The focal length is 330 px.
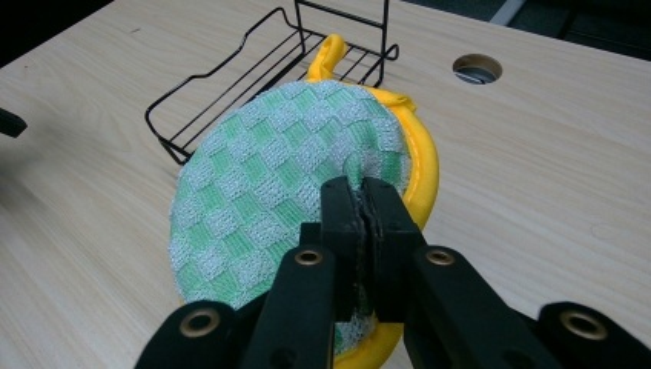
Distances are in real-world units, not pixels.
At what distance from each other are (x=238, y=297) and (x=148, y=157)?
0.914 feet

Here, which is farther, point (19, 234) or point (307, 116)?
point (19, 234)

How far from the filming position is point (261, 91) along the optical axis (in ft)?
1.215

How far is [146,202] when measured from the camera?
30.6 cm

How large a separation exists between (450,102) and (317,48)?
17.3 centimetres

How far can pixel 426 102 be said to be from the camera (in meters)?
0.335

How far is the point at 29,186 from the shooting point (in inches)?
13.15

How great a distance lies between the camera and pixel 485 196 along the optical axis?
269mm

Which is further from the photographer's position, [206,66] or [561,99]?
[206,66]

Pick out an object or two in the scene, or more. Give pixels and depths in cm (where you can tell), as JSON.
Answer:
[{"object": "wire rack", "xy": [231, 76]}, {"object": "pot holder", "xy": [277, 177], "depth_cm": 12.6}]

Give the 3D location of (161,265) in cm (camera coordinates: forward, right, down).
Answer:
(26.9, -13.2, 6.6)

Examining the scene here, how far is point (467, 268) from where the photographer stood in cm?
6.7

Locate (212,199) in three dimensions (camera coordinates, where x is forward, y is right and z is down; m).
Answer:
(0.135, -0.045, 0.006)

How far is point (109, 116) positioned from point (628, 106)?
0.528 metres

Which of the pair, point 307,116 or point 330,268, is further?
point 307,116

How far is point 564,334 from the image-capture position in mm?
55

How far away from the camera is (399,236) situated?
76 mm

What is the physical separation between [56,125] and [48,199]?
0.109 metres
